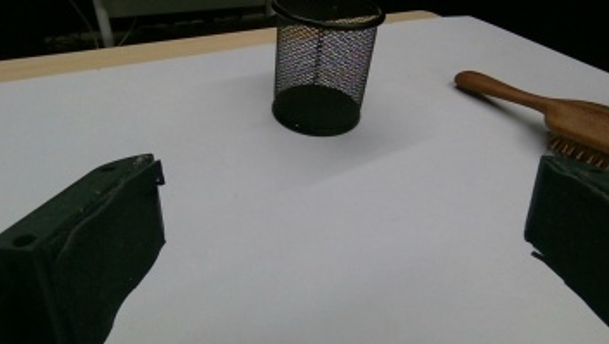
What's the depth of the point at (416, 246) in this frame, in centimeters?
About 24.2 centimeters from the camera.
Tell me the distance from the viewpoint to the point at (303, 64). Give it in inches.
Somewhere near 11.4 inches.
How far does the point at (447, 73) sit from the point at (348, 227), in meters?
Looks like 0.293 meters.
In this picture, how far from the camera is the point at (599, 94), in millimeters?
451 millimeters from the camera.
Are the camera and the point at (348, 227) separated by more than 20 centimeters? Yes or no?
Yes.
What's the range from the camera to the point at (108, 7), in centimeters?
Approximately 149.2 centimeters.
